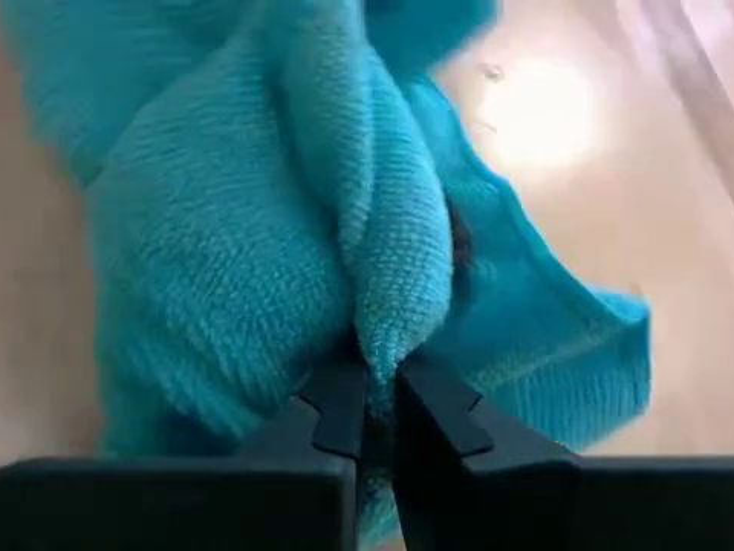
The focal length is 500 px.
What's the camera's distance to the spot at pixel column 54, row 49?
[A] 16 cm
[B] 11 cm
B
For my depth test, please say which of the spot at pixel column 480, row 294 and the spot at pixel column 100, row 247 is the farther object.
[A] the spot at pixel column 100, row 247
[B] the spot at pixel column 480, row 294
B
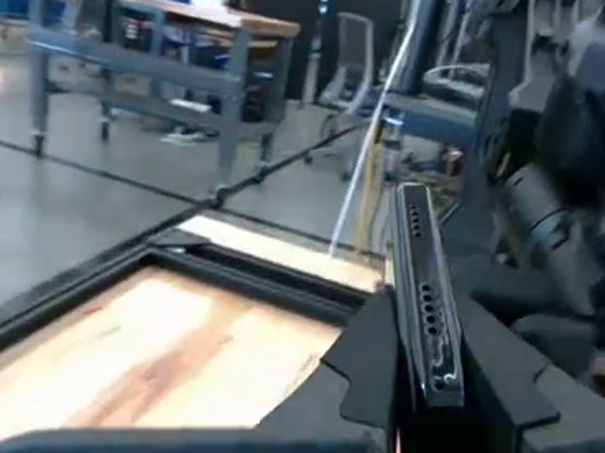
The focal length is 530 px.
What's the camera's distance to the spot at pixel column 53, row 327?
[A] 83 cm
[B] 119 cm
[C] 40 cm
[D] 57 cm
D
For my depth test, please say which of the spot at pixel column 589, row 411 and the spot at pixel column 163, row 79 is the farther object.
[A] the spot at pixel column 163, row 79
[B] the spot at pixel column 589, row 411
A
